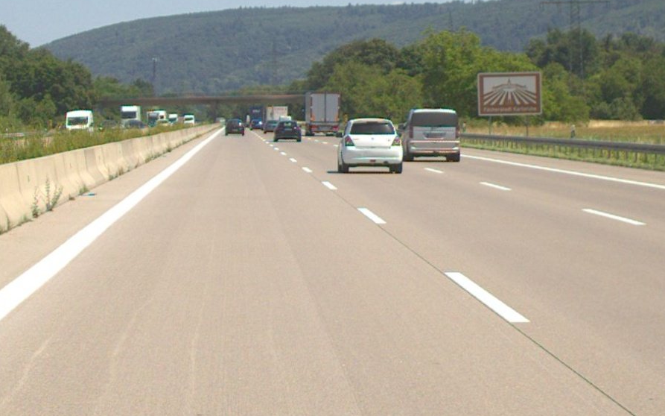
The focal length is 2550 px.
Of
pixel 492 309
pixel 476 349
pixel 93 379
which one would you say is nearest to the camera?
pixel 93 379

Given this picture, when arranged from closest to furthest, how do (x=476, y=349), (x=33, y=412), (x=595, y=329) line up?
(x=33, y=412), (x=476, y=349), (x=595, y=329)

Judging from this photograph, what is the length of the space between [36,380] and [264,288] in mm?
7852

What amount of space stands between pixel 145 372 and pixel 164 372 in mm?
118

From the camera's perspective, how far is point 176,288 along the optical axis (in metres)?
22.3

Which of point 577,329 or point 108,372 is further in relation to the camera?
point 577,329

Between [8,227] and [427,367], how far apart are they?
1641 centimetres

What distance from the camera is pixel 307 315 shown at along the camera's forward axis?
19.3 m

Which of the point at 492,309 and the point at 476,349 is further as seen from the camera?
the point at 492,309

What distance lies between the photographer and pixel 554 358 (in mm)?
16104

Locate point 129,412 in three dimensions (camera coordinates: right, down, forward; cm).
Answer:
(-104, 104, 1305)

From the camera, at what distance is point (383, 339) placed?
17444mm

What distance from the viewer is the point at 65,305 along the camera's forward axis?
20192 mm

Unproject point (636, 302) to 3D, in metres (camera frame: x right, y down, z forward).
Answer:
(2.49, 0.77, 21.01)

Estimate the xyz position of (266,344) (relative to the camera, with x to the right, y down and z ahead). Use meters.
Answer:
(-0.44, 0.90, 17.00)

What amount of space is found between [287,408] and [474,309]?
699 cm

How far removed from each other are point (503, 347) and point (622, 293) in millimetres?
5232

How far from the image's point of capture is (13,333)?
17598 mm

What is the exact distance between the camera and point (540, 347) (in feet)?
55.4

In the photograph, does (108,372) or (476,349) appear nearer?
(108,372)

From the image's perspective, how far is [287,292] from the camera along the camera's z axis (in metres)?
21.7

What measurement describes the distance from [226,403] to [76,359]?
8.16ft

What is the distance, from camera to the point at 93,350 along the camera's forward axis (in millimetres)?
16427
